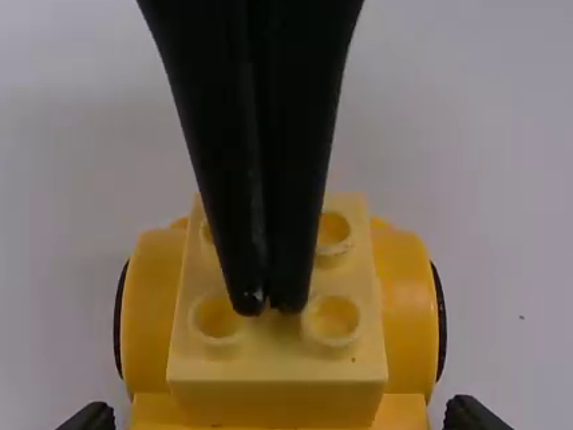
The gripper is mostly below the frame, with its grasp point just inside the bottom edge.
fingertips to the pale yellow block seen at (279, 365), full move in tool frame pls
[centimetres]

0.0 left, 2.6 up, 1.3 back

